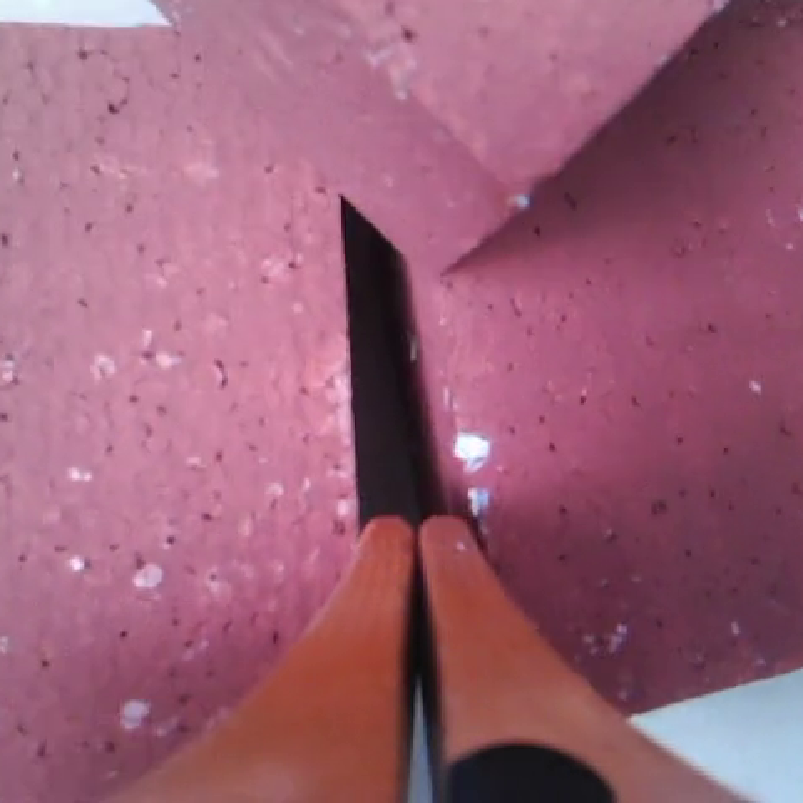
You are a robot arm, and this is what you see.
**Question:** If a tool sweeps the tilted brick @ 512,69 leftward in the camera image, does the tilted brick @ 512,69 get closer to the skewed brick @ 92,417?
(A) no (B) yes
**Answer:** (B) yes

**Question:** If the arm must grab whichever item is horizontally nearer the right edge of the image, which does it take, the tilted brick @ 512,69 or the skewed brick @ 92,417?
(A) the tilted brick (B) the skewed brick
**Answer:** (A) the tilted brick

